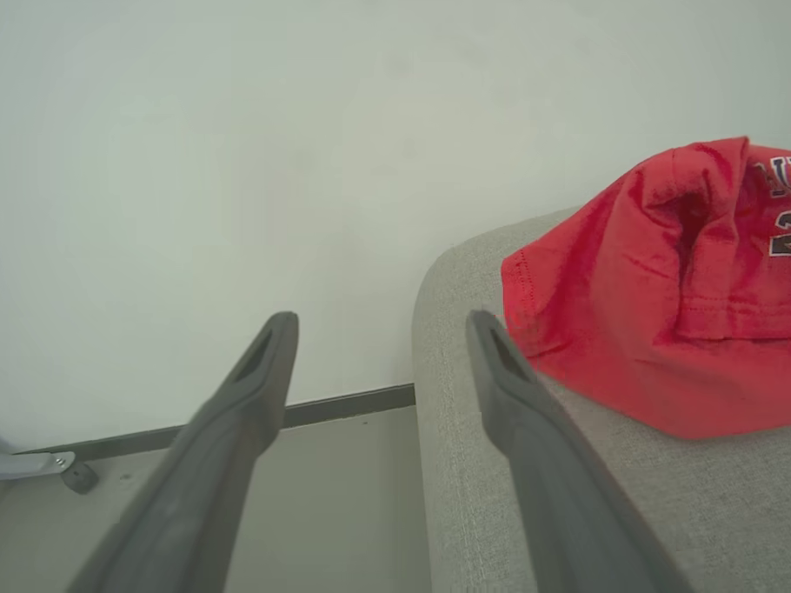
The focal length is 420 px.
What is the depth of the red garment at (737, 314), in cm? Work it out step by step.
True span ≈ 13.5 cm
Opposite edges: (715, 140), (752, 430)
Span in the image = √((752 - 715)² + (430 - 140)²) = 292 px
Depth = focal length · true span / span in the image = 420 · 13.5 / 292 = 19.4 cm
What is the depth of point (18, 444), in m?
0.785
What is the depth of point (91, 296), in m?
0.590
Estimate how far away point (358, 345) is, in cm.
65.4
